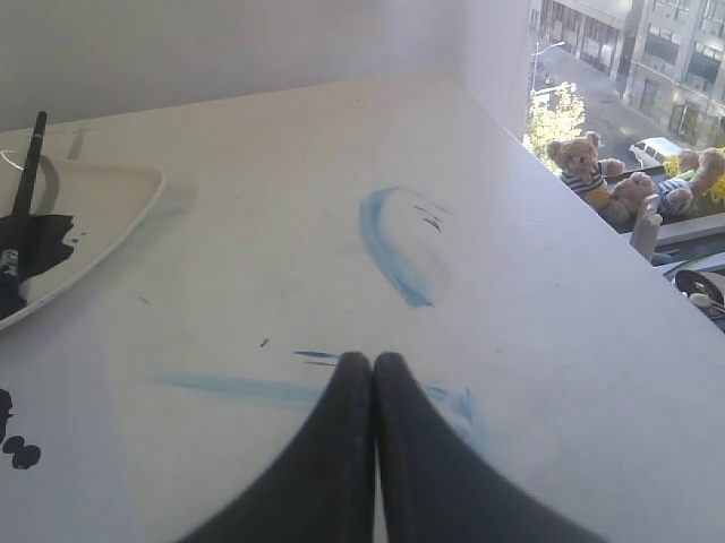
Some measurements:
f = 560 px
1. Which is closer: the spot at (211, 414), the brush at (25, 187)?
I'd say the spot at (211, 414).
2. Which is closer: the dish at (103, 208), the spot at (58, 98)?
I'd say the dish at (103, 208).
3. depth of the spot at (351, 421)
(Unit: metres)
It's roughly 0.089 metres from the lens.
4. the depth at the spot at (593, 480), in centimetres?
About 26.1 centimetres.
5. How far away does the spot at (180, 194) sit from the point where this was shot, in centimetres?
About 50.3 centimetres from the camera.
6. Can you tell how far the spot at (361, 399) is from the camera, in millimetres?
Somewhere near 97 millimetres.
